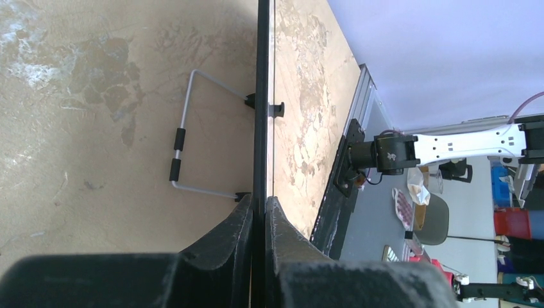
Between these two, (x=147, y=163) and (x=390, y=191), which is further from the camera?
(x=390, y=191)

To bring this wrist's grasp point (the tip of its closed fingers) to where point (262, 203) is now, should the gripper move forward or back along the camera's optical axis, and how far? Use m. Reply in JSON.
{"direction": "back", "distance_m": 0.032}

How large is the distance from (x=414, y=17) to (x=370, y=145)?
1.075ft

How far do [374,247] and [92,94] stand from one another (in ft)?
2.40

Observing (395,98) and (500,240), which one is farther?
(500,240)

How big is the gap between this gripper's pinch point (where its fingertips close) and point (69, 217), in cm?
20.5

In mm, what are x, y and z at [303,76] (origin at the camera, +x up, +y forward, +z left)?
(161, 558, -55)

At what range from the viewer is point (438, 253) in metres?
2.56

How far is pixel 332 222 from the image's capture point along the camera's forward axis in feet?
1.94

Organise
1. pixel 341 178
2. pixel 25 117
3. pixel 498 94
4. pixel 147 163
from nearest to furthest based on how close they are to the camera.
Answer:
pixel 25 117
pixel 147 163
pixel 341 178
pixel 498 94

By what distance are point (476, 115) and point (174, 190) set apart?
0.88 meters

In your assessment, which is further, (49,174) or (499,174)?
(499,174)

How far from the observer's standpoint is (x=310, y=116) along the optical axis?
1.849 feet

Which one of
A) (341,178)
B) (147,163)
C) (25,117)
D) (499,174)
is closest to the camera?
(25,117)

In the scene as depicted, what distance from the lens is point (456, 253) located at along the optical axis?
2492mm

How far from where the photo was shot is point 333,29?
2.216ft

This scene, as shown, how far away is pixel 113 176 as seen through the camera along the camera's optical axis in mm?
276

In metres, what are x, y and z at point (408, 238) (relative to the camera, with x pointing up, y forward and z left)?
(-0.288, 0.964, -0.467)

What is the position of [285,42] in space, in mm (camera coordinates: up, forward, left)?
(215, 519, -18)

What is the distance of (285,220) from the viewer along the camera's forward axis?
106 mm

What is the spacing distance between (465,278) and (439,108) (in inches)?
27.49

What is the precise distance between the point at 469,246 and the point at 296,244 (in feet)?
10.01

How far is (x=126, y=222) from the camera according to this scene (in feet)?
0.92

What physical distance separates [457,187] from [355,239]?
258.5 centimetres

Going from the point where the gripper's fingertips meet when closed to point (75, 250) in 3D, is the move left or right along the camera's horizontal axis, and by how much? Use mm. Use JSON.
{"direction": "left", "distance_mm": 174}

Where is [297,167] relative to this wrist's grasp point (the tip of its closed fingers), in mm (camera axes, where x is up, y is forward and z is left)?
(3, 370, -48)

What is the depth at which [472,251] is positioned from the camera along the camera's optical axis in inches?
95.81
